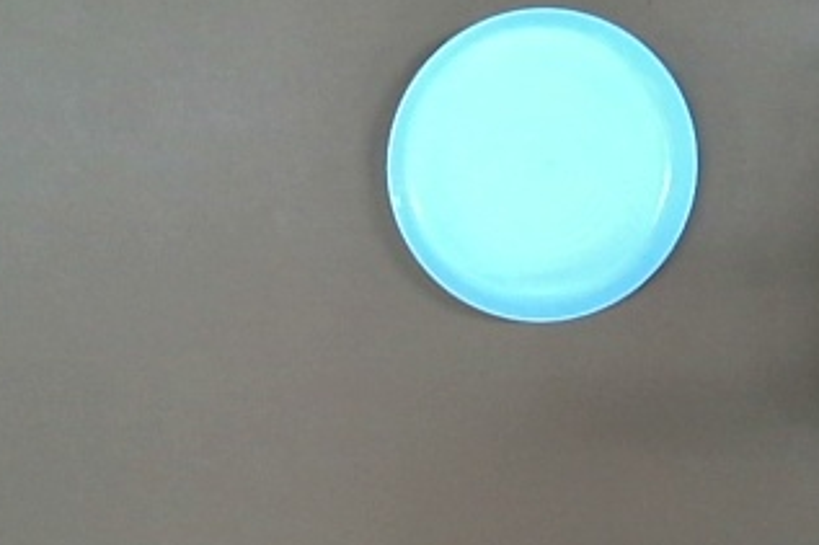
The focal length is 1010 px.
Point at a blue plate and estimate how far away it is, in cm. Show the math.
Position in the image: (541, 140)
Endpoints: (542, 9), (542, 321)
Size in pixels = 321 − 9 = 312 px
Real size ≈ 18.5 cm
Depth = focal length × real size ÷ size in pixels = 1010 × 18.5 ÷ 312 = 59.9 cm
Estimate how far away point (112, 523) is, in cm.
64.5
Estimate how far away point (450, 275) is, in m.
0.611
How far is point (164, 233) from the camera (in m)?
0.616
